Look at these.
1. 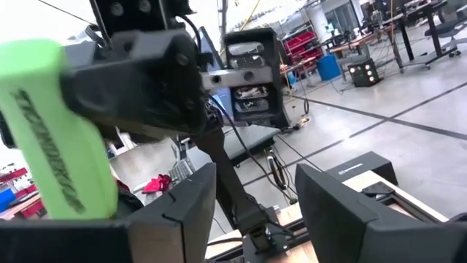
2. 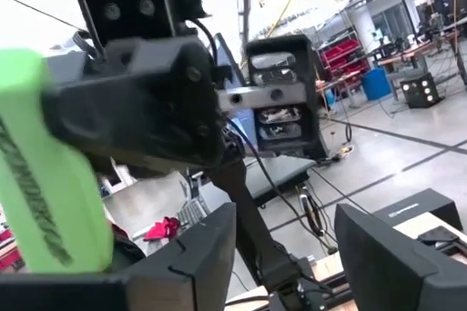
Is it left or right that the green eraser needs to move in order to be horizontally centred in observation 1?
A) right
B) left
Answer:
A
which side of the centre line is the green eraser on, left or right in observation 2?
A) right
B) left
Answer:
B
